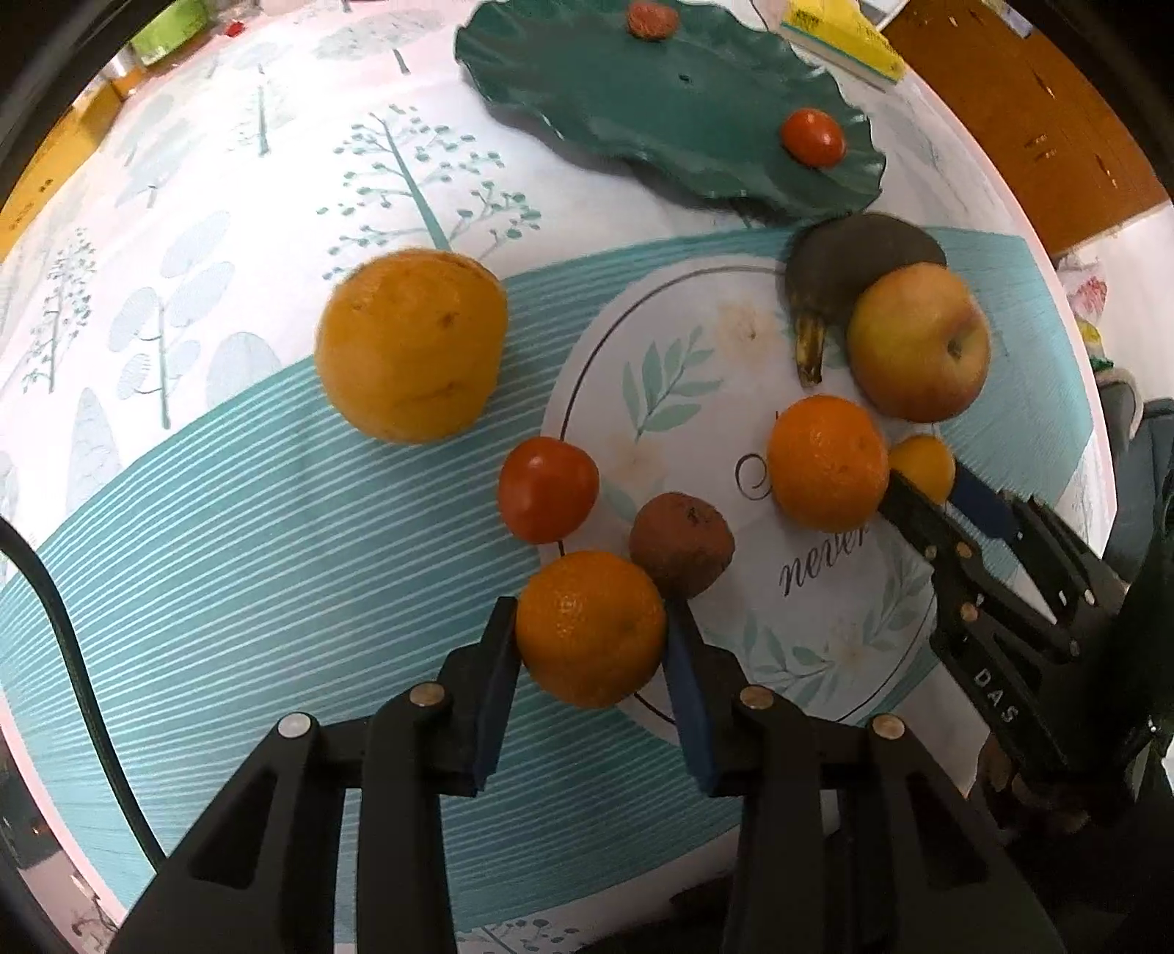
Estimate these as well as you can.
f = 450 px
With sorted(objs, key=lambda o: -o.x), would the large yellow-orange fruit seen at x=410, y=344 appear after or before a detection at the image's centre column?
After.
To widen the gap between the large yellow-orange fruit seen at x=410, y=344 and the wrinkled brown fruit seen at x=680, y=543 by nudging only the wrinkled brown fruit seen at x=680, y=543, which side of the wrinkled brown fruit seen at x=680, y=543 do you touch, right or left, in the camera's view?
Left.
